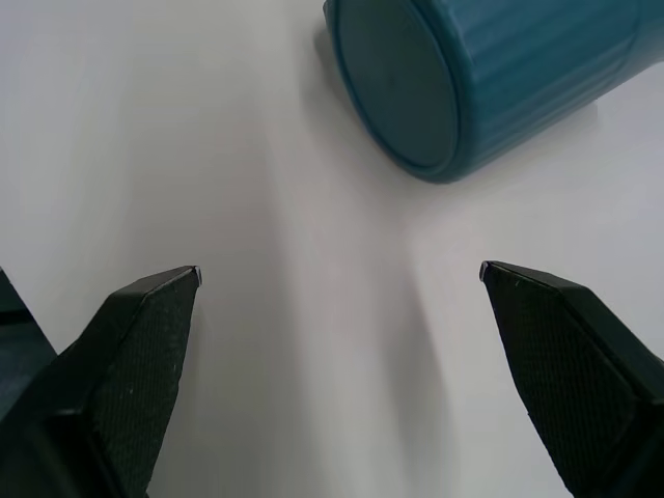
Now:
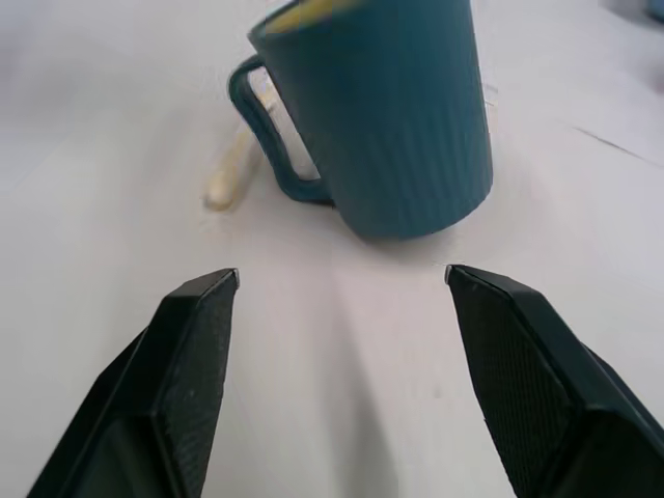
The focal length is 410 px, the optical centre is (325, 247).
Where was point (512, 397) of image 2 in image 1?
on the gripper
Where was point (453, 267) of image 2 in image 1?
on the gripper
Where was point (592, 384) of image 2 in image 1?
on the gripper
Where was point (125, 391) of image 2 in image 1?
on the gripper
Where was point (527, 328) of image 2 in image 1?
on the gripper
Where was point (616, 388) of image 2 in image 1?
on the gripper
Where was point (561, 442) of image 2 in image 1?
on the gripper
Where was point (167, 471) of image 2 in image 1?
on the gripper
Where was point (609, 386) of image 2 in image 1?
on the gripper
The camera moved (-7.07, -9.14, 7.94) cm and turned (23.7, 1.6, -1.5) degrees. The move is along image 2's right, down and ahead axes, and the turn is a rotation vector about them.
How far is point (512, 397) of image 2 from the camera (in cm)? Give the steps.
Same point in image 1: it moves with the camera, so can't triangulate
Depth by eye ≈ 6.8 cm
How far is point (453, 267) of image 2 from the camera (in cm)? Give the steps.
Same point in image 1: it moves with the camera, so can't triangulate
Depth by eye ≈ 10.1 cm
